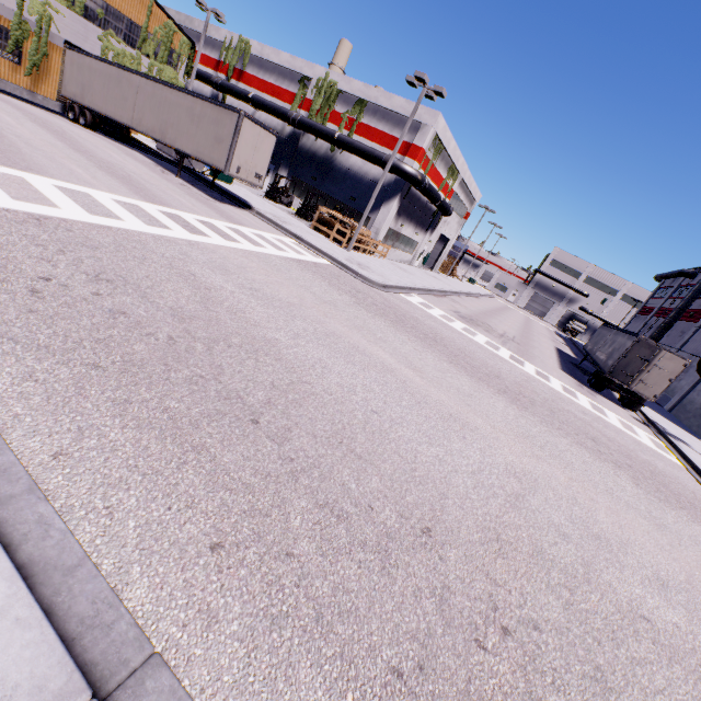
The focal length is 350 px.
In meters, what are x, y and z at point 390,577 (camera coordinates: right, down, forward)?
(0.41, 2.31, 3.57)

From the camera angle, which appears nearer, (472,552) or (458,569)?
(458,569)

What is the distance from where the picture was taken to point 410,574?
3711mm

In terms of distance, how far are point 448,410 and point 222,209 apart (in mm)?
14470

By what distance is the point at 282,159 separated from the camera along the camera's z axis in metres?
32.1

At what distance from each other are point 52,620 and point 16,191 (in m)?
9.20

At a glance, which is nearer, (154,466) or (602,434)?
(154,466)

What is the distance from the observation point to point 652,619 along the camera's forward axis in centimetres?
493

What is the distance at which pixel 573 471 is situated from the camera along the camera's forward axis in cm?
840

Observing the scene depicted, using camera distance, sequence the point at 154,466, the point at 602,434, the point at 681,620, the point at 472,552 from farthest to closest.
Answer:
1. the point at 602,434
2. the point at 681,620
3. the point at 472,552
4. the point at 154,466

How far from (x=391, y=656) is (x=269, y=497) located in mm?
1750

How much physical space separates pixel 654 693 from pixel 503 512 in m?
2.27

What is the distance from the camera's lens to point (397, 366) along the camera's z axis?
29.8ft

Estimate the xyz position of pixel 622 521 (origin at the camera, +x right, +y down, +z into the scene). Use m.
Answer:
(5.62, 3.54, 7.24)

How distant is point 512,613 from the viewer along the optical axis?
3881 millimetres

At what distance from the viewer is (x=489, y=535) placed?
16.0 ft

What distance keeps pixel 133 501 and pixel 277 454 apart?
1.63 m

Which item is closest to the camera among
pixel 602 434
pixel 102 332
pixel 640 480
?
pixel 102 332

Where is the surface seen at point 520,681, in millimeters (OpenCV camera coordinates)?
(1579, 3072, 3250)

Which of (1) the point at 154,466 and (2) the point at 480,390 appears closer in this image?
(1) the point at 154,466

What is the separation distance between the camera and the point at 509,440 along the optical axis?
822 cm

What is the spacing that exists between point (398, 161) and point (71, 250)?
2460 centimetres

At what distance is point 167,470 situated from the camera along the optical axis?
3.45 m
